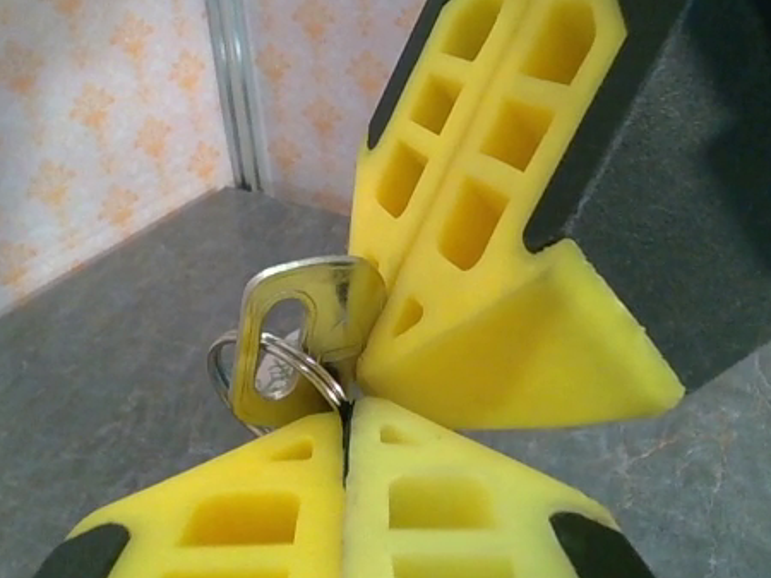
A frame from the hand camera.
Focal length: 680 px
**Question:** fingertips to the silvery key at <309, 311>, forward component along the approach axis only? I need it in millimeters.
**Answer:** 6 mm

